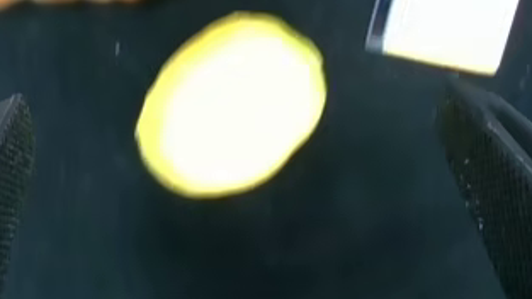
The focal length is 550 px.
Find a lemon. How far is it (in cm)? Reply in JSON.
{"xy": [237, 94], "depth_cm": 20.1}
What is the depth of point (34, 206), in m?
0.25
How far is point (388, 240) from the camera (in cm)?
28.7
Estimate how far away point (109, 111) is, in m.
0.25
